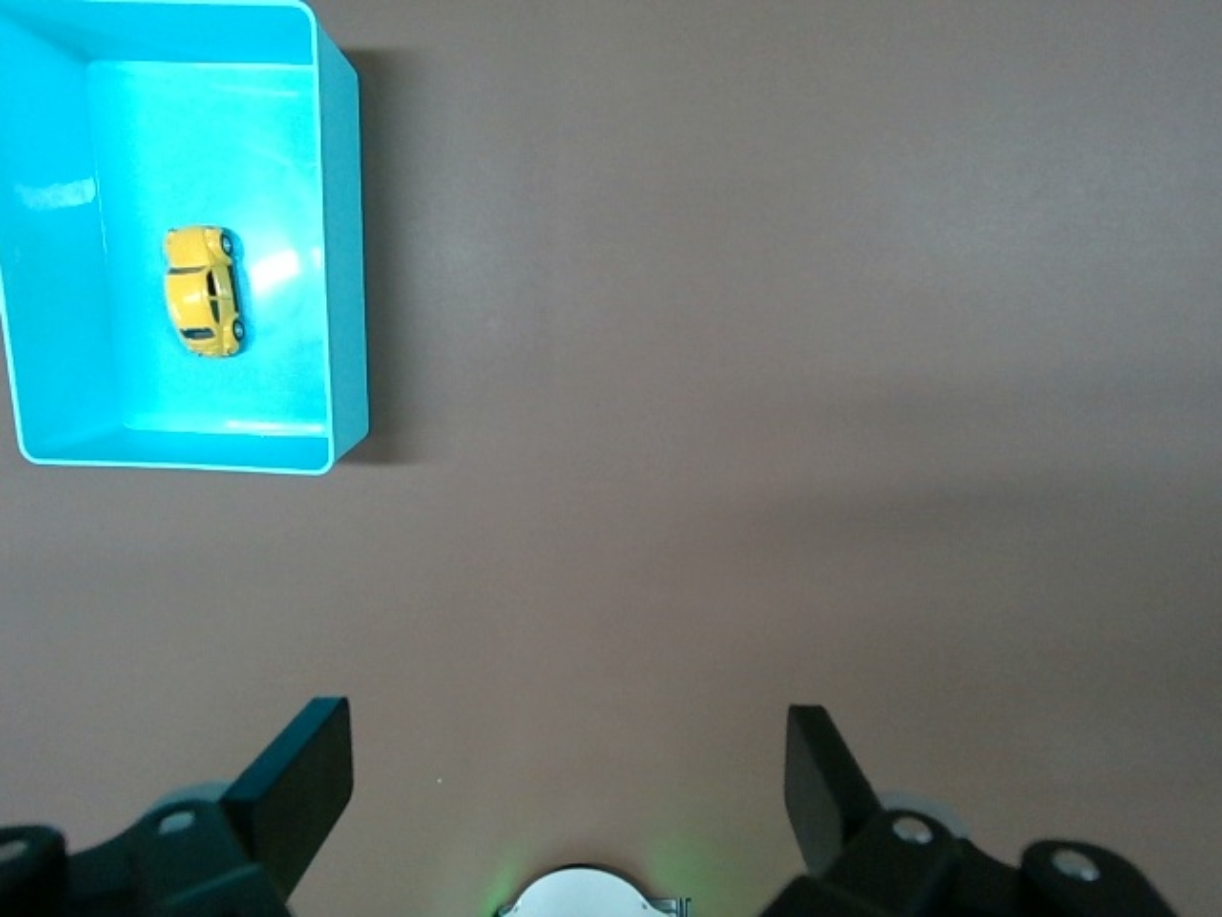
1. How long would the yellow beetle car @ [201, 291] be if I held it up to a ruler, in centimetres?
10.4 cm
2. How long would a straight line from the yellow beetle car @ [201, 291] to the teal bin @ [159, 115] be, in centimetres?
15.0 cm
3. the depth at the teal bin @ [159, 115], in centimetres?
59.4 cm
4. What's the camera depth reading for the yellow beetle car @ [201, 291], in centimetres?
58.7 cm
